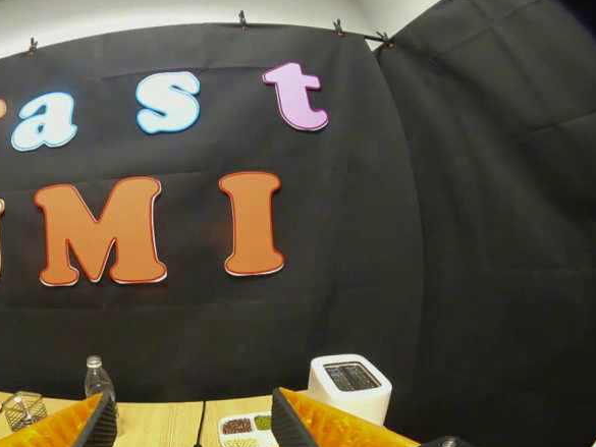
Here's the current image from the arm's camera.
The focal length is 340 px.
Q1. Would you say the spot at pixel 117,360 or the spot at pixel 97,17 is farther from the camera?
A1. The spot at pixel 97,17.

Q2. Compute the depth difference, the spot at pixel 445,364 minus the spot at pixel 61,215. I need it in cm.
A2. 17.9 cm.

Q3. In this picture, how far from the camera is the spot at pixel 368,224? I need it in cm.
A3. 94.6 cm.

